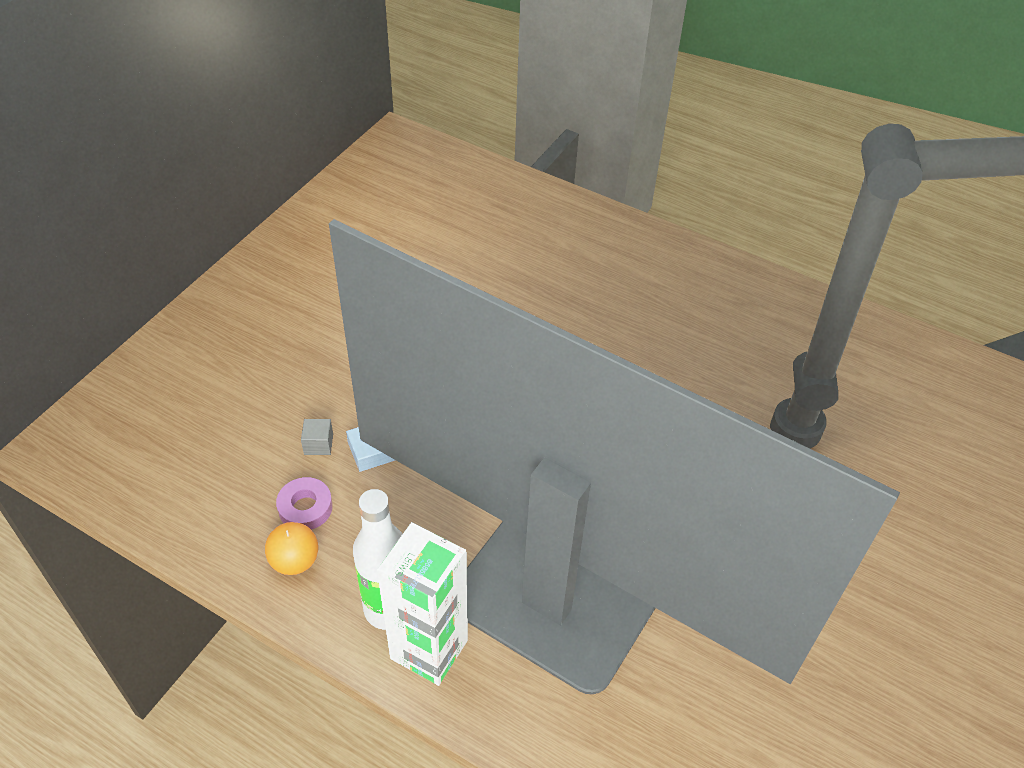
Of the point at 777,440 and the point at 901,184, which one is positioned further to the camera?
the point at 901,184

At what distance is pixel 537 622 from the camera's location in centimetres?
120.9

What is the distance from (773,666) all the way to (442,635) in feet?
1.141

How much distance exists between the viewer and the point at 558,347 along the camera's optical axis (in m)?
0.901

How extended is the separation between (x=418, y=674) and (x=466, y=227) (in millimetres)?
771

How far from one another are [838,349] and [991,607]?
1.205 feet

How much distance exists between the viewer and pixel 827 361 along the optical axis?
127.1cm

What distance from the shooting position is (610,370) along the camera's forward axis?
2.892ft

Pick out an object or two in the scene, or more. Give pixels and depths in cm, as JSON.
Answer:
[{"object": "block", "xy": [317, 437], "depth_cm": 134.2}, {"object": "box", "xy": [424, 602], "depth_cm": 102.1}]

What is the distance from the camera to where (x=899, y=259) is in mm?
2906

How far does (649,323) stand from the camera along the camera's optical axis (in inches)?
60.63

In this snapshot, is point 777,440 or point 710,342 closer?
point 777,440

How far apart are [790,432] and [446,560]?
0.569m

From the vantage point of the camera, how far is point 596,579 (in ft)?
4.094

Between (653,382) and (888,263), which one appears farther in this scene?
(888,263)

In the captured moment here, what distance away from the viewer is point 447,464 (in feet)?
3.800

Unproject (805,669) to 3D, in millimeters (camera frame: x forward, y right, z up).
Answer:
(1191, 343, -334)

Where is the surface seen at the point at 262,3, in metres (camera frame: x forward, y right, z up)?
(1.446, -0.354, 0.541)
